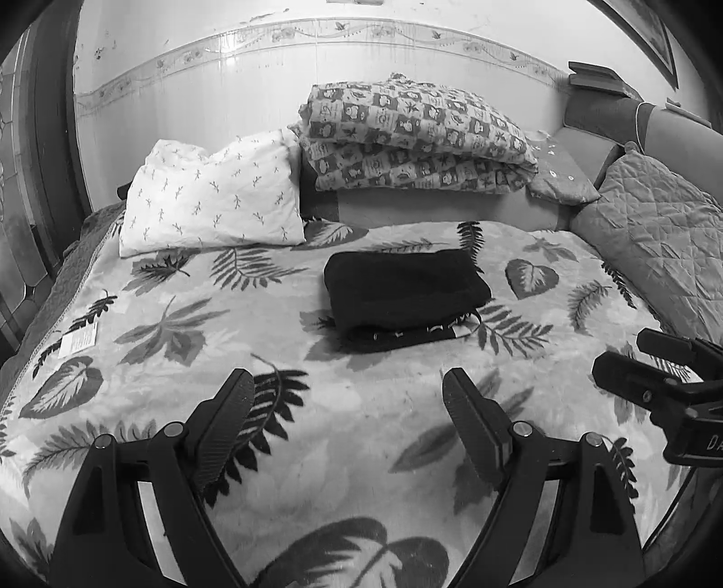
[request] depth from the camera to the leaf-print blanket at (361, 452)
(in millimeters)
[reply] Estimated at 210 mm.
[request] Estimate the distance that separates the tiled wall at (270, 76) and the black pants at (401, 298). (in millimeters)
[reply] Somewhere around 788 mm.
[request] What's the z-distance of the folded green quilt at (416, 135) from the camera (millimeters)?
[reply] Looks like 424 mm.
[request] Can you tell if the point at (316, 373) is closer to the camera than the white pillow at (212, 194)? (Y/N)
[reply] Y
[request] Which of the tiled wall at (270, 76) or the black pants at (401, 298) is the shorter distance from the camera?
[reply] The black pants are the nearer one.
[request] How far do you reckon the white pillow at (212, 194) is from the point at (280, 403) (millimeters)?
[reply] That's roughly 394 mm.
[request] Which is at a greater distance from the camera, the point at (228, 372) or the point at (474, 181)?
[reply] That would be the point at (474, 181).
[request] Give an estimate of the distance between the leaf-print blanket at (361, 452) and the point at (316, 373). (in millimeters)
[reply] About 97 mm apart.
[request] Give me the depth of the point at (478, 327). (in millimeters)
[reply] Approximately 340 mm.
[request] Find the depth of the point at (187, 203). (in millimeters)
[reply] Approximately 433 mm.
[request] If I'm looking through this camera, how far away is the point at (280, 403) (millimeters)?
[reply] That's 246 mm.
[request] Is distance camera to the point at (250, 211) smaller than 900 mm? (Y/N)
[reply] Y
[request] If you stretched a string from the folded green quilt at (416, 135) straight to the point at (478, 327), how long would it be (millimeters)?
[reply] 340 mm
